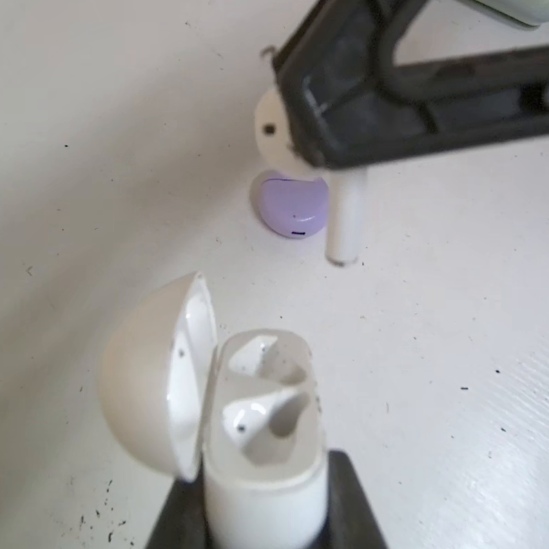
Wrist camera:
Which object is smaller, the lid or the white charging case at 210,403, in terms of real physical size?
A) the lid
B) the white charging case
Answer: A) the lid
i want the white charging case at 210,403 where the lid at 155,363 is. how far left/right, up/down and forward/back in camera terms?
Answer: Left by 9 mm, up by 7 mm and back by 2 mm
